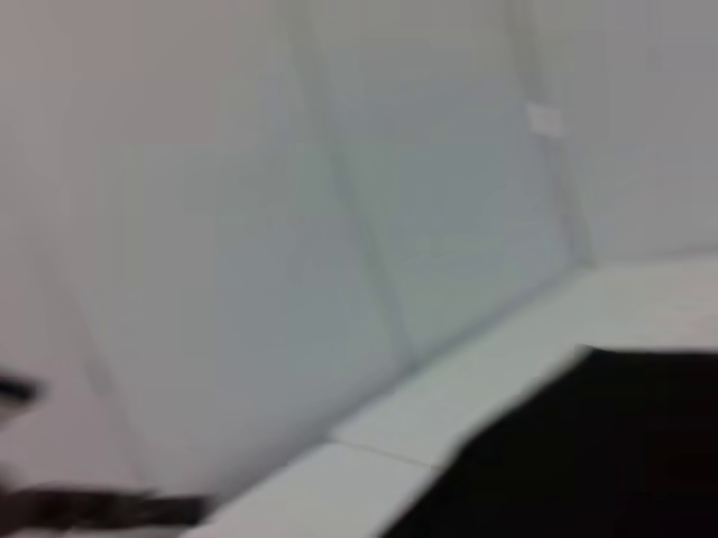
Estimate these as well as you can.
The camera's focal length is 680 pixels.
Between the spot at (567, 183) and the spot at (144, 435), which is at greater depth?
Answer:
the spot at (567, 183)
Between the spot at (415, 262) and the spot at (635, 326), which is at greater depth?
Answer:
the spot at (415, 262)
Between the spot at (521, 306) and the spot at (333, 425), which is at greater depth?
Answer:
the spot at (521, 306)
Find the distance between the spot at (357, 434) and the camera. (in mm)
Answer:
approx. 852 mm
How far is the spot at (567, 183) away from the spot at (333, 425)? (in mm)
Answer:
approx. 562 mm
